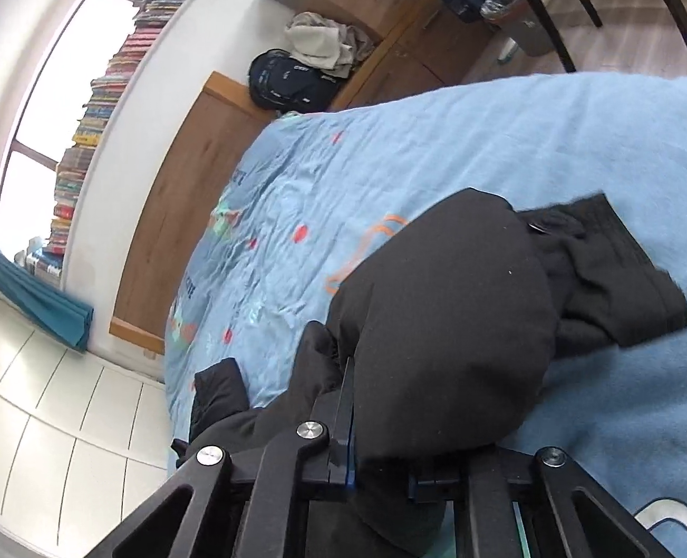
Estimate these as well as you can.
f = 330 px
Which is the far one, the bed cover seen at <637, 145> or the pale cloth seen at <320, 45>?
The pale cloth

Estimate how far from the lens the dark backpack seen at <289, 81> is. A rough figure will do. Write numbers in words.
One thousand two hundred fifteen millimetres

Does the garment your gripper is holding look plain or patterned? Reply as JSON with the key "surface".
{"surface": "plain"}

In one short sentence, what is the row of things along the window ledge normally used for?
They are books, normally used for reading.

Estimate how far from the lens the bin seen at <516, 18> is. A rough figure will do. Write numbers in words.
Seven hundred twenty-four millimetres

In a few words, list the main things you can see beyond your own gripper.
Black garment, bed, headboard, backpack, books, window

